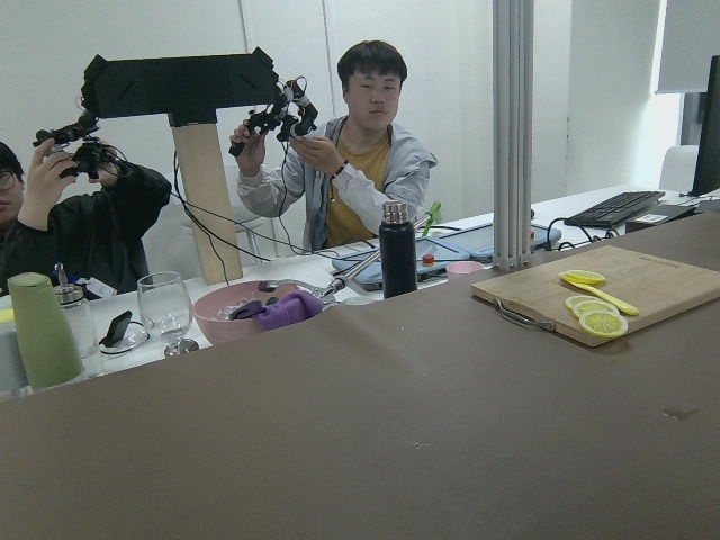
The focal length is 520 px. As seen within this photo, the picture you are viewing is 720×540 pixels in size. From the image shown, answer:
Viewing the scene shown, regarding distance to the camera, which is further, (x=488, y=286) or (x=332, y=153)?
(x=332, y=153)

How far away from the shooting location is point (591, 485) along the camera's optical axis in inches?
17.24

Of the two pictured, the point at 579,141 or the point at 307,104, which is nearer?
the point at 307,104

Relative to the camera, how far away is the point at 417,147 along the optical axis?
62.81 inches

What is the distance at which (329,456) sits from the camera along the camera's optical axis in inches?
19.82

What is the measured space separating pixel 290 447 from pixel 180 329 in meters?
0.36

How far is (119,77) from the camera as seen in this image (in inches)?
44.79

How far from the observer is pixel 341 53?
2699mm

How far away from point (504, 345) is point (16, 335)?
0.66 m

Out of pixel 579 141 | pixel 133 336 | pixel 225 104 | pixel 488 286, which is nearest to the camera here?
pixel 488 286

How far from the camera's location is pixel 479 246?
136.1cm

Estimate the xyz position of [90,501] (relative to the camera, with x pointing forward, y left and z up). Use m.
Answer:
(0.474, 0.245, -0.207)

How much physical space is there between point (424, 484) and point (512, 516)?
0.256 ft

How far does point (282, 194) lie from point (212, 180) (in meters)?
0.43

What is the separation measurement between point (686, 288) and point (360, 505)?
23.71 inches

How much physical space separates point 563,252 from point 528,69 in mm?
349

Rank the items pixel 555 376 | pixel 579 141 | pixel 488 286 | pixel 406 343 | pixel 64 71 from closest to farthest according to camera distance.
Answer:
1. pixel 555 376
2. pixel 406 343
3. pixel 488 286
4. pixel 64 71
5. pixel 579 141

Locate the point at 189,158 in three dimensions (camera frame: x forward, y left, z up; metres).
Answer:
(1.245, 0.407, 0.274)

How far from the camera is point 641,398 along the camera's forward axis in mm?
548

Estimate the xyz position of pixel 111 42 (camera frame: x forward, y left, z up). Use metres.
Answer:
(2.241, 1.068, 0.992)

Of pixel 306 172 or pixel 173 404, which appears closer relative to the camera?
pixel 173 404

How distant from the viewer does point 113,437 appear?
56.5cm

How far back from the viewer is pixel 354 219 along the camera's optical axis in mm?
1632
